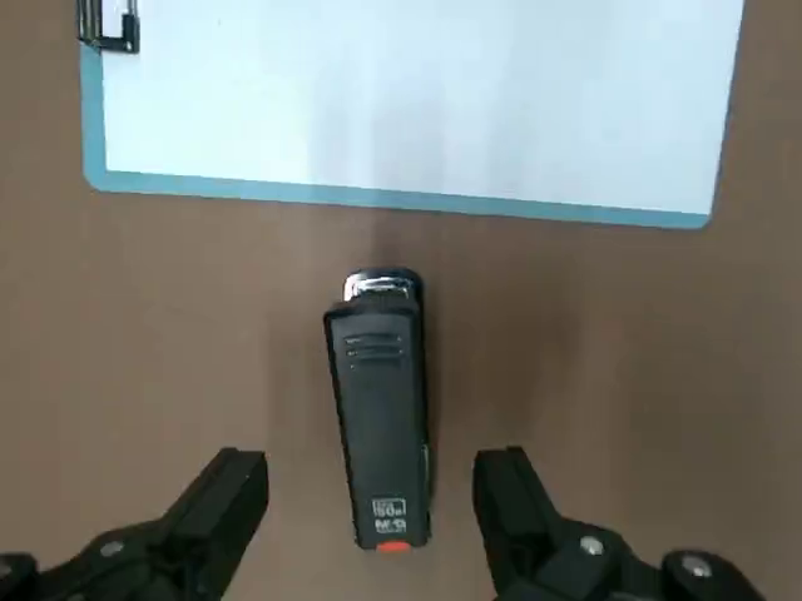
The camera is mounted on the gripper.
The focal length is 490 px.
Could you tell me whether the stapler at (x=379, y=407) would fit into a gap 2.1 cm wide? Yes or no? no
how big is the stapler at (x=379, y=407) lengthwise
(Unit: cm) 12.6 cm
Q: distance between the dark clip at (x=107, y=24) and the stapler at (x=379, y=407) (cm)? 21.4 cm
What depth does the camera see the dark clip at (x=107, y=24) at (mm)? 221 mm
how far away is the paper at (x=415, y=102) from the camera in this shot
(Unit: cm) 23.1 cm
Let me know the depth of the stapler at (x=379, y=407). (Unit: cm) 17.6 cm
